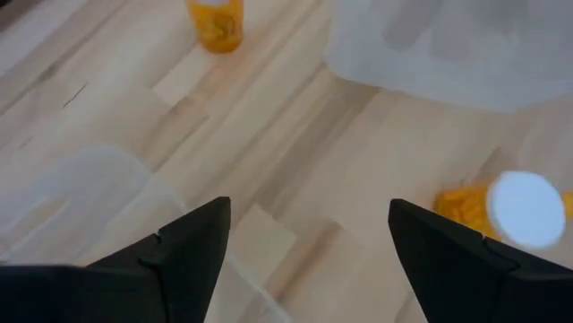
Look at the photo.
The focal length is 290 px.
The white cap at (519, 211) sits 17 centimetres from the camera.
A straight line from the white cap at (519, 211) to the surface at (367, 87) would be 14 centimetres long.
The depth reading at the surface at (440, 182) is 24 centimetres.
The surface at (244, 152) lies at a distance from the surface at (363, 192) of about 10 centimetres.
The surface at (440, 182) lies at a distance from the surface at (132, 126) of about 25 centimetres.
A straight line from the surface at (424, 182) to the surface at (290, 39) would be 16 centimetres long.
